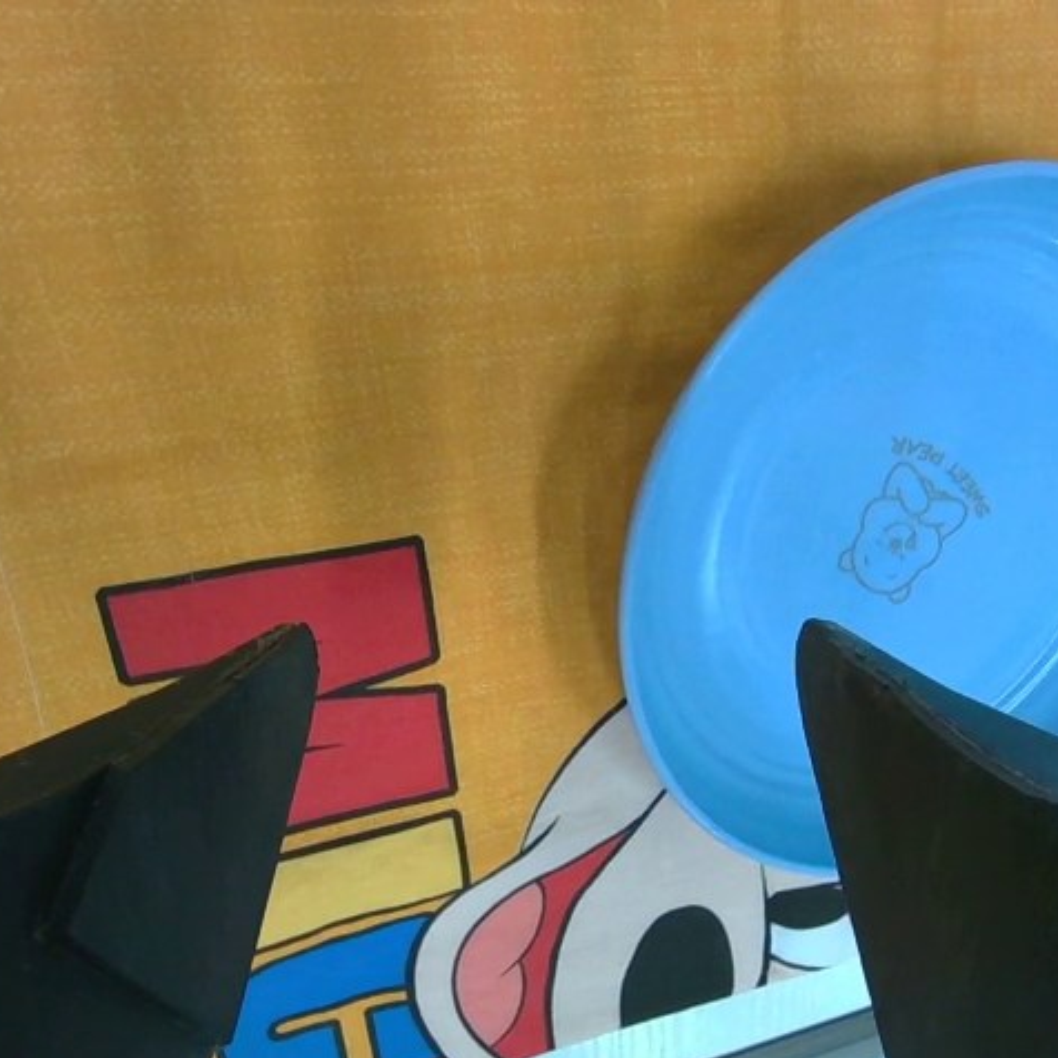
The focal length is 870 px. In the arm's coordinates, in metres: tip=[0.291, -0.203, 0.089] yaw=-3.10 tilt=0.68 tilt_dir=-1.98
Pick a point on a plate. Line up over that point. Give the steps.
Plate: at (959, 443)
Spot straight below the gripper: (460, 540)
Error right in the image ~ 0.143 m
Error up in the image ~ 0.016 m
Image right, in the arm's axes = (cos(yaw), sin(yaw)) = (cos(-3.10), sin(-3.10)) = (-0.999, -0.042)
Image up, in the arm's axes = (-sin(yaw), cos(yaw)) = (0.042, -0.999)
Move = error right * image right + error up * image up = 0.143 * (-0.999, -0.042) + 0.016 * (0.042, -0.999) = (-0.142, -0.022) m
Goal = tip + move = (0.291, -0.203) + (-0.142, -0.022) = (0.149, -0.225) m
Distance to move = sqrt((-0.142)**2 + (-0.022)**2) = 0.144 m
Already lined up (within 0.02 m)? 0.144 >= 0.02, so no
